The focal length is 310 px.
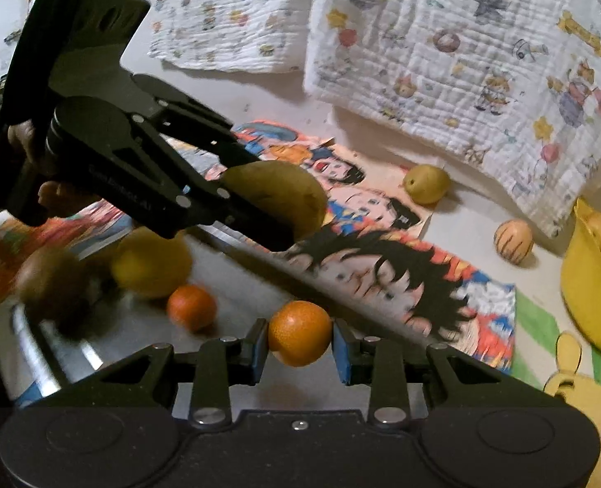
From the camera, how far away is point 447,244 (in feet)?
1.090

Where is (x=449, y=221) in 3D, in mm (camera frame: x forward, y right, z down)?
(373, 196, -31)

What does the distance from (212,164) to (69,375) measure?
1.012 feet

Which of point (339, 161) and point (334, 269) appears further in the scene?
point (339, 161)

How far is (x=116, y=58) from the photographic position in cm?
15.0

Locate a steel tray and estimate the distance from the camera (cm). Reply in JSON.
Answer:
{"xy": [231, 286], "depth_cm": 24.1}

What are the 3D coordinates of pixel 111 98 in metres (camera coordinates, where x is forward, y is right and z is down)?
(0.132, -0.103, -0.081)

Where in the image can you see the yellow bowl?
[594,299]

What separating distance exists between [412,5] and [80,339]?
50.9cm

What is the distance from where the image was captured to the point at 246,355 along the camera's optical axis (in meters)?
0.101

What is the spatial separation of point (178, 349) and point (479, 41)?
0.457 m

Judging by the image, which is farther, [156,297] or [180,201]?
[156,297]

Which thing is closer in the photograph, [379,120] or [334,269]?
[334,269]

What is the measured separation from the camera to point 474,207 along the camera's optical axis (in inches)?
15.77

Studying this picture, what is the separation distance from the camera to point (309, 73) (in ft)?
1.266

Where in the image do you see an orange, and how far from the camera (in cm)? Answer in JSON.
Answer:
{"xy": [300, 334], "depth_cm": 13.5}

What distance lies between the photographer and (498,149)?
1.064ft

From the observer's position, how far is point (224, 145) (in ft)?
0.648

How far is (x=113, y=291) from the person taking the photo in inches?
8.58

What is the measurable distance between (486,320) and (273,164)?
223mm
